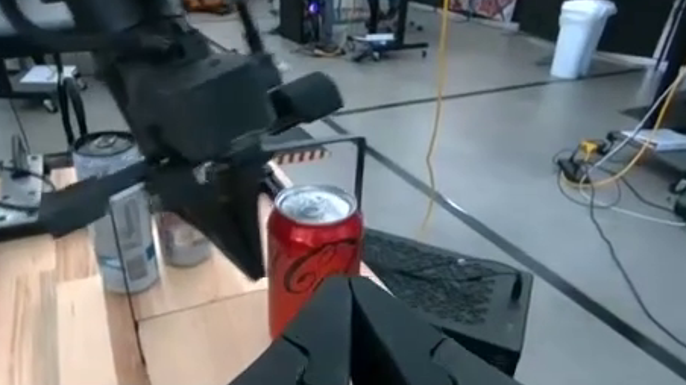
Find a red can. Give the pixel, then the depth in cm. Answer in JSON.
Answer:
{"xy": [314, 247], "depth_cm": 31.8}

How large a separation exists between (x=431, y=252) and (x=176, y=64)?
2.830ft

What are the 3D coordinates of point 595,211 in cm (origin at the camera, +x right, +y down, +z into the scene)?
(120.9, 9.4, 246.3)

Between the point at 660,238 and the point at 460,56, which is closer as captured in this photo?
the point at 660,238

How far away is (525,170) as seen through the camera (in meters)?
2.81

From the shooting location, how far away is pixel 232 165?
0.29 m

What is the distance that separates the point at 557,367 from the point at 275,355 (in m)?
1.73

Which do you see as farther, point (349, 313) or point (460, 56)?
point (460, 56)

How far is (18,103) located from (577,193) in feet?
11.16

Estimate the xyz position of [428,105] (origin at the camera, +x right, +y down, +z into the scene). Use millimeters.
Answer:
(618, -637, 3711)

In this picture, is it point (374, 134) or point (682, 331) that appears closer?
point (682, 331)

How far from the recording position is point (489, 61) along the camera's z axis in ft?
15.68

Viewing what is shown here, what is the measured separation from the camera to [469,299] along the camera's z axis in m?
0.94

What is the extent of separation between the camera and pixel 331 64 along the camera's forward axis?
14.645 feet

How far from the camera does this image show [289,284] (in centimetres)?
32.9

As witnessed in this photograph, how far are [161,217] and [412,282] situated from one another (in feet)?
1.95

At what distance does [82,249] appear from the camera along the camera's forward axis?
532 millimetres

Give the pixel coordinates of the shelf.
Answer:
(358,179)

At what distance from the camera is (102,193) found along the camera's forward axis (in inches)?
9.72

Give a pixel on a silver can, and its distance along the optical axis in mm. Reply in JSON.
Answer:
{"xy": [126, 226], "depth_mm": 436}
